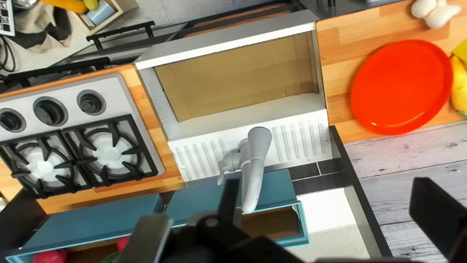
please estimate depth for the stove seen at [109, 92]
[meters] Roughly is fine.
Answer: about 0.61 meters
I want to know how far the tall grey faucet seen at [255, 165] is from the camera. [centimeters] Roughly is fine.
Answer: about 60 centimeters
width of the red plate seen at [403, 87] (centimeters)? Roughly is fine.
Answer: about 18 centimeters
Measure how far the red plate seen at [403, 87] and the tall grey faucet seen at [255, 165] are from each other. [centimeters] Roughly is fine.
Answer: about 31 centimeters
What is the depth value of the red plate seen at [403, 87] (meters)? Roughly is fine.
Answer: about 0.59 meters
